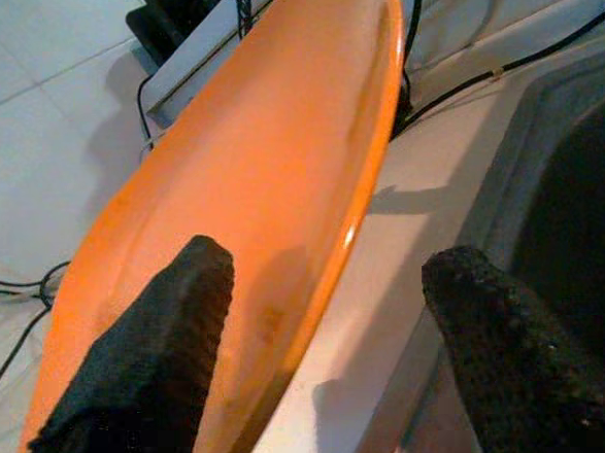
How far does the camera sit from the spot at pixel column 329, row 412?

It's roughly 201 millimeters from the lens.

How far is the spot at pixel column 527, row 159 from where the picture was taken?

I'd estimate 270 millimeters.

Let me know the depth of the spot at pixel column 57, row 62.

That's 693 millimeters.

What's the distance to the spot at pixel column 399, row 46 from the camera position?

I'd say 88 millimeters.

Tell me how far into the scene the spot at pixel column 241, row 2 sits, measured from the camera.

I'd estimate 471 millimeters.

Say whether the spot at pixel column 372, row 285 is located less than 190 millimeters from the camera that shot this. Reply YES or NO.

NO

Estimate the camera's range to the spot at pixel column 434, row 274.

96 millimeters, roughly.

